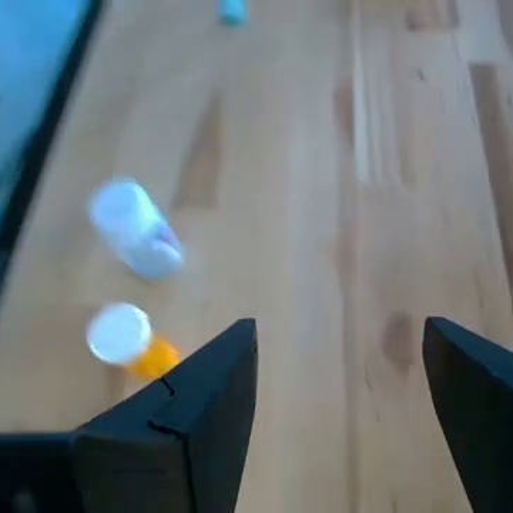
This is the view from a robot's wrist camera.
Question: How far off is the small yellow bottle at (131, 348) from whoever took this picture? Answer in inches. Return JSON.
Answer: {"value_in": 8.1}

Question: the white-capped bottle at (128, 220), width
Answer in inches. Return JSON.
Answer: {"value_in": 1.3}

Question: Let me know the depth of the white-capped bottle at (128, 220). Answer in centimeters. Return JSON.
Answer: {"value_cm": 24.2}

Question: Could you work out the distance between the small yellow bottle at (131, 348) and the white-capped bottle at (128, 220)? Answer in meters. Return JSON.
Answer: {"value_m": 0.071}

